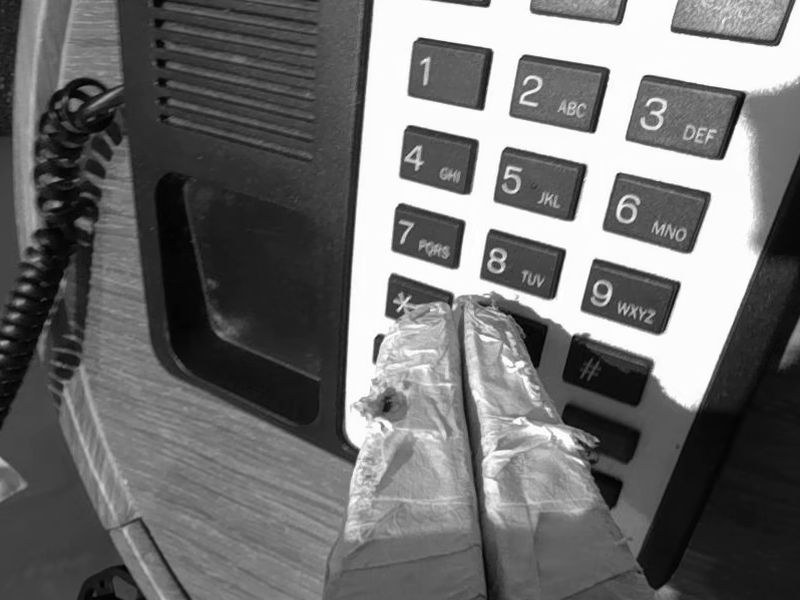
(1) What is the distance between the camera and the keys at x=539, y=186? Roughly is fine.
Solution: 11 centimetres
